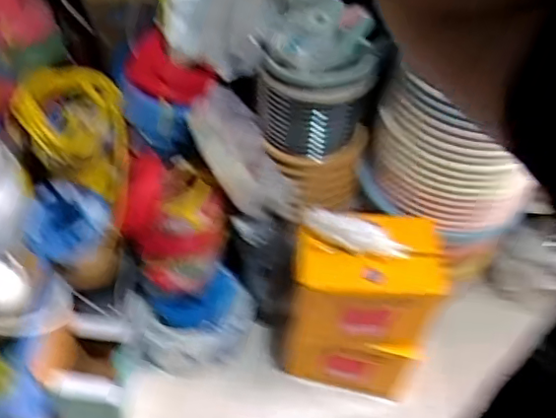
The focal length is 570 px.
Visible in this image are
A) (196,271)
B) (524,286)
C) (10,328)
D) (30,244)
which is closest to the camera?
(10,328)

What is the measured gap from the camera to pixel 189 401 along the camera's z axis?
1.506 meters

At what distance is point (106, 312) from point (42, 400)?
1.028 ft

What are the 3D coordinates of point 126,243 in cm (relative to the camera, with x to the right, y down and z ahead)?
(-38.1, 8.6, 141.9)

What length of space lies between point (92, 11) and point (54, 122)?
305 millimetres

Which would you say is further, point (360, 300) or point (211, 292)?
point (211, 292)

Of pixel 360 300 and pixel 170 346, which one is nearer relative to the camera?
pixel 360 300

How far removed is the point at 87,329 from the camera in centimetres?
138.8

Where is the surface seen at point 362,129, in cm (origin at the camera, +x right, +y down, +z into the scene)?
(19.6, -18.5, 137.9)

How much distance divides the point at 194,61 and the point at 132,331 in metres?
0.676

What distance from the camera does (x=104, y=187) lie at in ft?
5.422

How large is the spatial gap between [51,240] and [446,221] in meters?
0.933

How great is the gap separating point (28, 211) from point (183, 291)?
433 mm

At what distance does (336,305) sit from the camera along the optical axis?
4.163 feet

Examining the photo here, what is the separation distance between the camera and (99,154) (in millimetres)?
1569

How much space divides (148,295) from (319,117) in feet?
2.226

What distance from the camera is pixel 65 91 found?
1.532 metres

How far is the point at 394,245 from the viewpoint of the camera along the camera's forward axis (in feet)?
4.074

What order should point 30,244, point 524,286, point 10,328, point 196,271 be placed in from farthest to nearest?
point 524,286 > point 196,271 > point 30,244 > point 10,328

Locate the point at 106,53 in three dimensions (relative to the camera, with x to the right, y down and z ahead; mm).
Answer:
(-478, -432, 1598)

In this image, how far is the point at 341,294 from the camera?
118.4cm

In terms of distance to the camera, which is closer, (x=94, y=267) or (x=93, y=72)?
(x=94, y=267)

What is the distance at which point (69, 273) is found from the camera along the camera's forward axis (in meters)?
1.408
